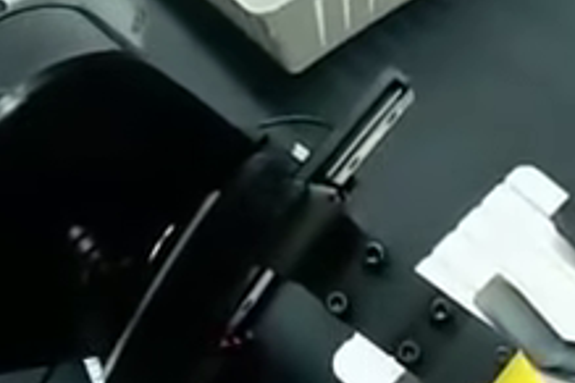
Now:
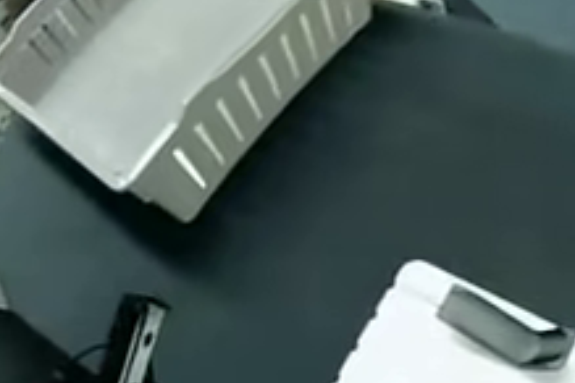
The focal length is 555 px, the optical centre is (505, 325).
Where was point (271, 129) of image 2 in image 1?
[399, 12]
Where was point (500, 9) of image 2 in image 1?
out of view
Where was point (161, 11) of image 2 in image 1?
out of view
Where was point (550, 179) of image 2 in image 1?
out of view
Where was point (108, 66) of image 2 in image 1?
out of view
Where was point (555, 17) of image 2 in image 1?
out of view
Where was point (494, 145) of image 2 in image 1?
out of view
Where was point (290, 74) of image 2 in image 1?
out of view
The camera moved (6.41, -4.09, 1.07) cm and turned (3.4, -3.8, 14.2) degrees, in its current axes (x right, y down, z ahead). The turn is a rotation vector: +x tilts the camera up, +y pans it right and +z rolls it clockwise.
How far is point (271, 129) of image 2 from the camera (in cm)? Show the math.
In image 1: (399, 12)
Lens distortion: too large to triangulate
Depth ~ 34.8 cm
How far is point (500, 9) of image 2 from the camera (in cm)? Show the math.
In image 1: out of view, so can't triangulate
Depth ~ 53.1 cm
